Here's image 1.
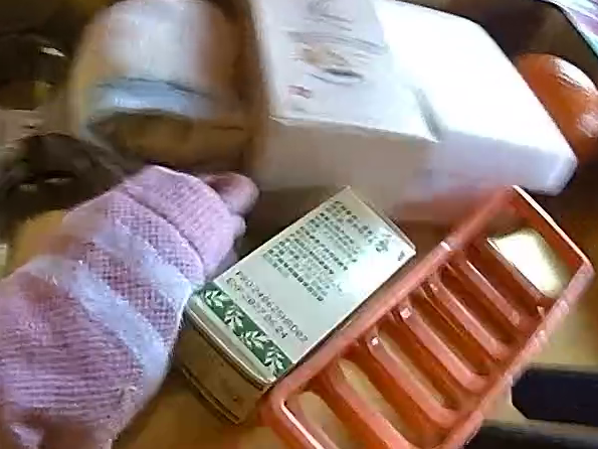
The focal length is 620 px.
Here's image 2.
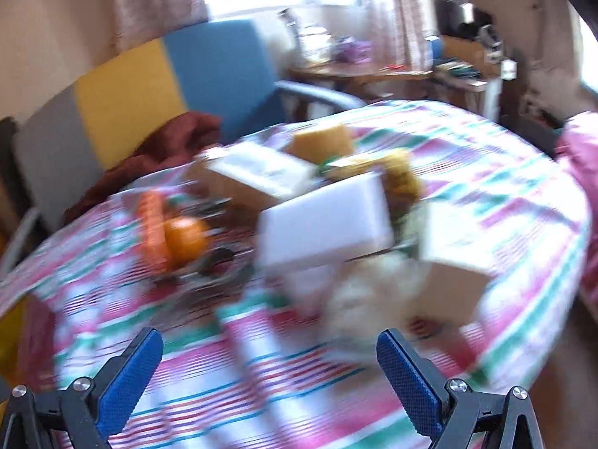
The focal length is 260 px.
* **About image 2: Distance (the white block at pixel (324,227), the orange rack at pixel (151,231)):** 17 cm
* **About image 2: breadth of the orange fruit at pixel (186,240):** 4 cm
